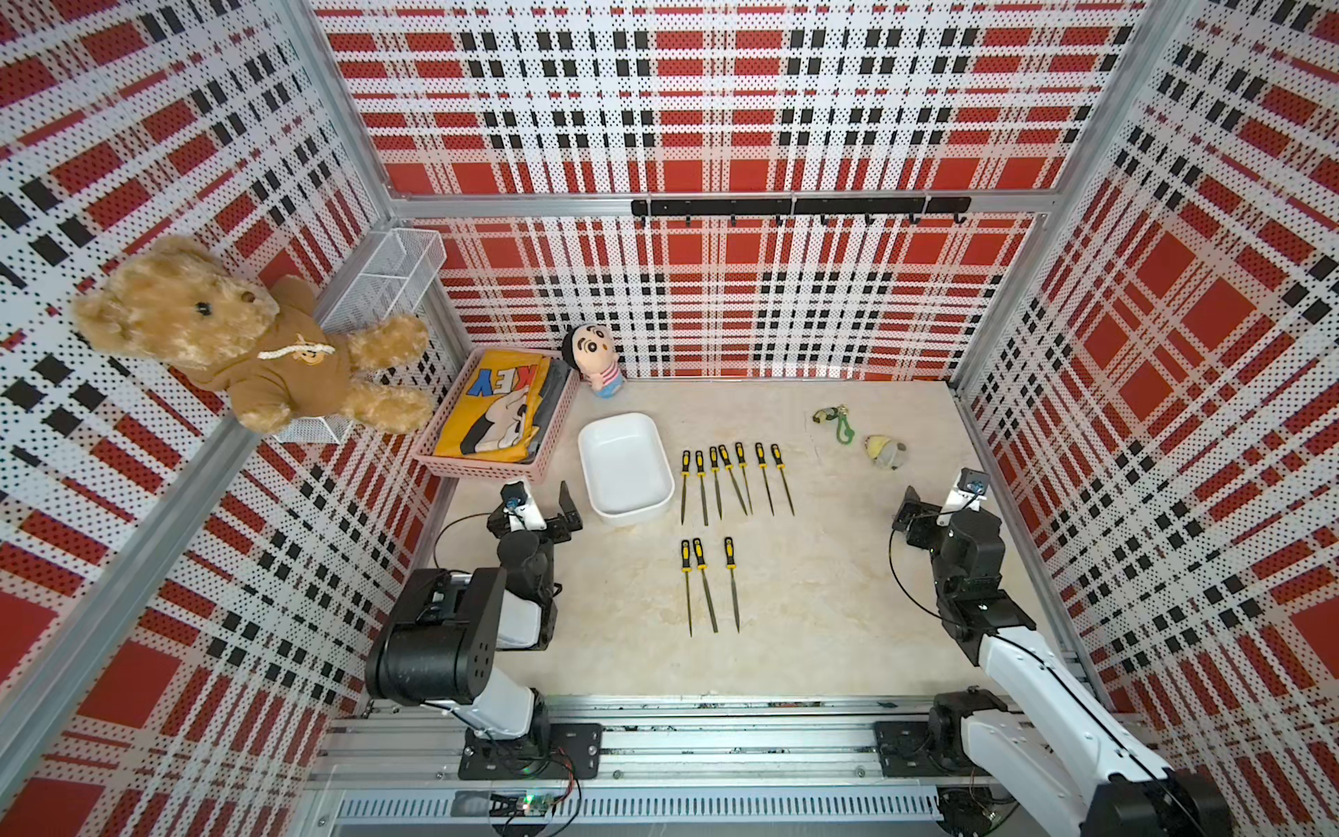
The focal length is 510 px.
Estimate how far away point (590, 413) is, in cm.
118.3
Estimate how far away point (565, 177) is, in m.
0.895
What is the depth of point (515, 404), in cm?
108.4
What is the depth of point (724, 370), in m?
1.294
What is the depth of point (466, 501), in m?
1.038
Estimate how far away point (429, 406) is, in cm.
67.1
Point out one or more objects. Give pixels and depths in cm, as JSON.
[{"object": "black yellow file tool", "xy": [686, 460], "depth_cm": 108.1}, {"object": "brown teddy bear", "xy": [278, 363], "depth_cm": 55.9}, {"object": "green camouflage keychain toy", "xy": [835, 413], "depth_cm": 115.7}]
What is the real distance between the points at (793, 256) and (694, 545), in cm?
60.8
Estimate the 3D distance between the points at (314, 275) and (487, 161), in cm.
33.3
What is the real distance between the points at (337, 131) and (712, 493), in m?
0.879
